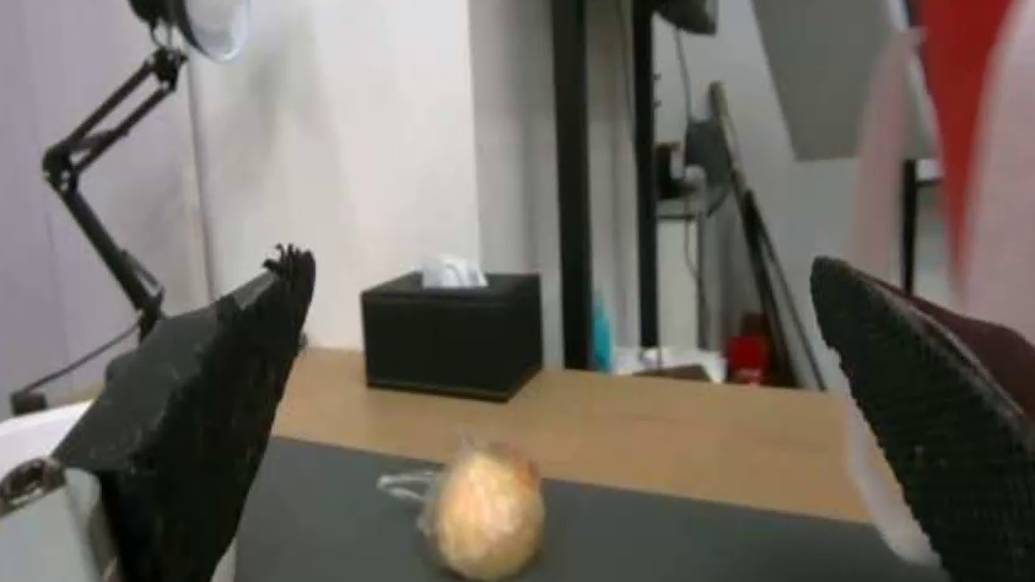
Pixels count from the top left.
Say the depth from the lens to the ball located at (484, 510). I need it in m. 0.401 m
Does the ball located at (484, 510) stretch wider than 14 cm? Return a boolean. False
